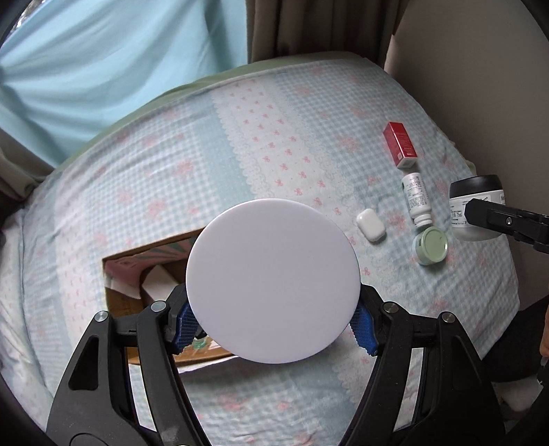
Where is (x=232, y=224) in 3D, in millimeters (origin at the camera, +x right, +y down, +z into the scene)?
(-16, 1, 81)

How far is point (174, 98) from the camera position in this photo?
50.1 cm

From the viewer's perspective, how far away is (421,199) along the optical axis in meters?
0.341

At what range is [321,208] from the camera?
1.278 ft

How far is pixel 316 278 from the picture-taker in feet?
0.259

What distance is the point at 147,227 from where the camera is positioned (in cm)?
38.8

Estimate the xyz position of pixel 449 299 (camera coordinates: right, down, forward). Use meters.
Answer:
(0.355, 0.165, 0.306)

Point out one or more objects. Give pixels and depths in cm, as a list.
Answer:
- open cardboard box (137, 275): 33.8 cm
- white lid (272, 280): 8.0 cm

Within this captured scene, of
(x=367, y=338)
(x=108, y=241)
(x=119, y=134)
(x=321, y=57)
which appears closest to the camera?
(x=367, y=338)

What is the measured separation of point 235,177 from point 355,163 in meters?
0.252

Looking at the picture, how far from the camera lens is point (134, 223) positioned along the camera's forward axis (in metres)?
0.391

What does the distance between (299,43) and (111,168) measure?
2.434ft

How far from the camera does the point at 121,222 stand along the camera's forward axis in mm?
394

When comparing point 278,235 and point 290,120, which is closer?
point 278,235

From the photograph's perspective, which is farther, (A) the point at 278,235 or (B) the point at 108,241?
(B) the point at 108,241

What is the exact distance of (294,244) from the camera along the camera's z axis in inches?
3.17

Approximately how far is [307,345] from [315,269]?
33 mm

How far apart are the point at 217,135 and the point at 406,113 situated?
52.1cm
